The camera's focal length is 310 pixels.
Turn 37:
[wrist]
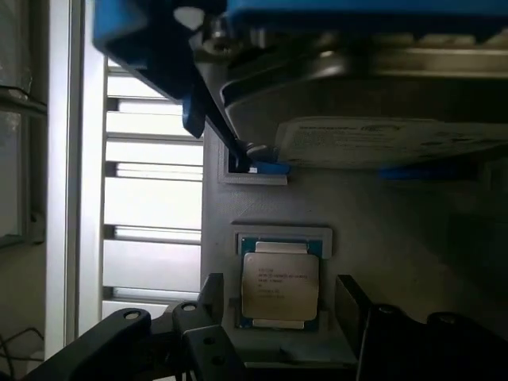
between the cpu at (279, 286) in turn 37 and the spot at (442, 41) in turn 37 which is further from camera cpu at (279, 286) in turn 37
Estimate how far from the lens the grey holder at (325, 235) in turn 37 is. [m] 0.174
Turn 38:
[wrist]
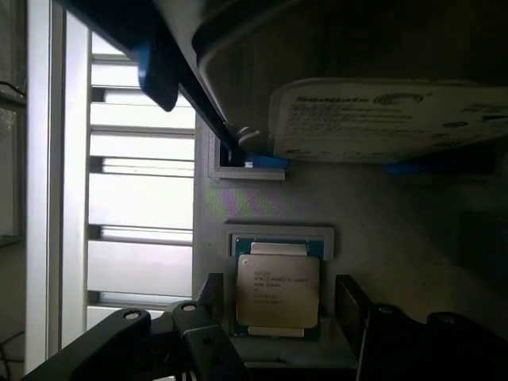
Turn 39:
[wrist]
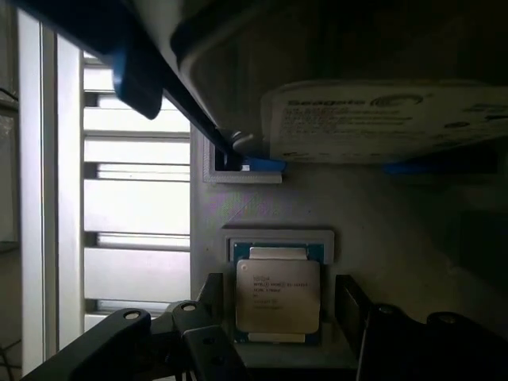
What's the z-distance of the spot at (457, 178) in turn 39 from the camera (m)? 0.161
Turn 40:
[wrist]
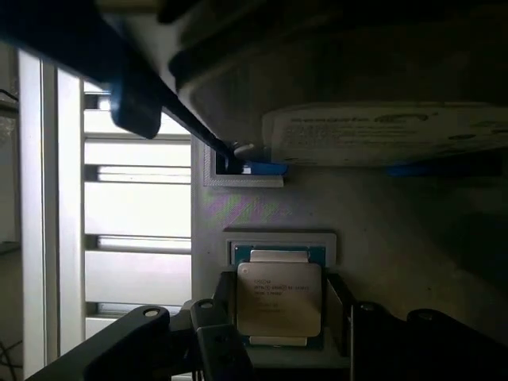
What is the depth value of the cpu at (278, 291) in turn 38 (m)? 0.159
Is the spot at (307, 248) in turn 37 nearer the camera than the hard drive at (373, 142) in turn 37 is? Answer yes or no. no
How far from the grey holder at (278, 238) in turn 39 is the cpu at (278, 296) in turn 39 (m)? 0.028
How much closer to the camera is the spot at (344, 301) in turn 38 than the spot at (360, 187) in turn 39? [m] 0.031
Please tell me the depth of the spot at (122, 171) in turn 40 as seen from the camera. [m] 0.177
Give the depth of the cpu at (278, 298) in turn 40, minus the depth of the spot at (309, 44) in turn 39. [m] 0.119
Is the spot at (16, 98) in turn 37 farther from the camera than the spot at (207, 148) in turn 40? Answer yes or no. yes
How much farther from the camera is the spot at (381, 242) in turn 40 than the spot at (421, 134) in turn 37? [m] 0.089
